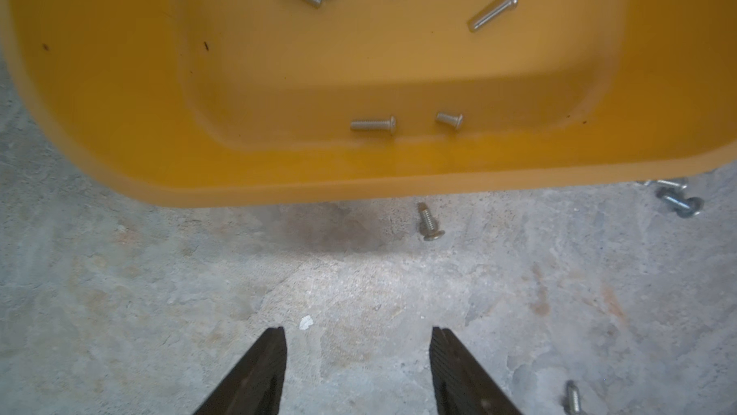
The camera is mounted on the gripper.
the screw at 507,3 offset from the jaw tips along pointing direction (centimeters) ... 9
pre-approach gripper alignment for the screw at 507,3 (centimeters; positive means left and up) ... (-7, 10)
